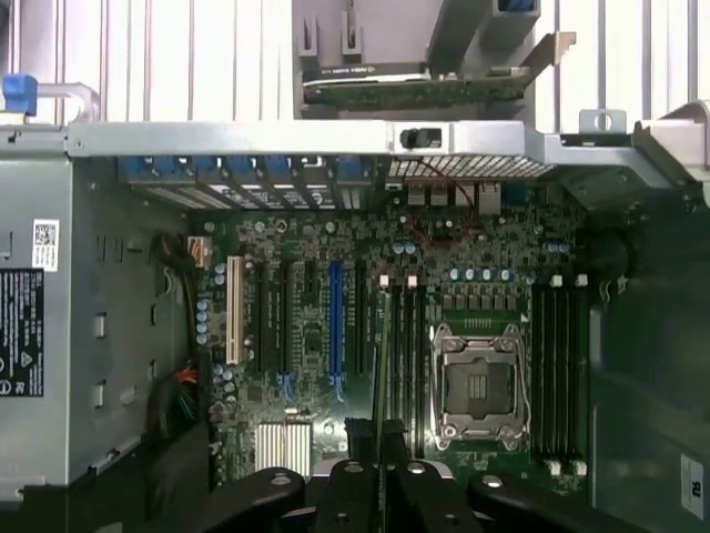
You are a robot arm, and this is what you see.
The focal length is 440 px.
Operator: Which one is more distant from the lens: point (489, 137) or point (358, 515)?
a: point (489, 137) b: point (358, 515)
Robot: a
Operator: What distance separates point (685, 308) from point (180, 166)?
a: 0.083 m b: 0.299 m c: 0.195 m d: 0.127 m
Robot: b
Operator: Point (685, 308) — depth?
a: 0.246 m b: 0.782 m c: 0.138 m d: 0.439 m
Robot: a
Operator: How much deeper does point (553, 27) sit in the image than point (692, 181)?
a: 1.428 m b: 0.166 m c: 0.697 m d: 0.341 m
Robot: b
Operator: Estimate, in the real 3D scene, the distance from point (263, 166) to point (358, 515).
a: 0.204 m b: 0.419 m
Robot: a
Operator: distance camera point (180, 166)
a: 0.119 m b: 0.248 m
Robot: b
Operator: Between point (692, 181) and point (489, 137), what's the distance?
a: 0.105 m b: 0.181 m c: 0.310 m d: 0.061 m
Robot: a
